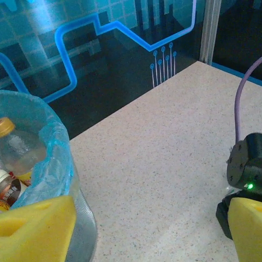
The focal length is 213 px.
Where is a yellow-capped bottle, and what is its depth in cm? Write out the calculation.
Location: (19, 151)
Edges: (0, 158), (28, 130)
Size in pixels = √((28 − 0)² + (158 − 130)²) = 40 px
Actual size ≈ 6.0 cm
Distance = focal length × actual size ÷ size in pixels = 213 × 6.0 ÷ 40 = 31.9 cm
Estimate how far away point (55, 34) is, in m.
0.454
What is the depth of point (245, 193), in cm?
29.0
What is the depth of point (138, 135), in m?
0.614
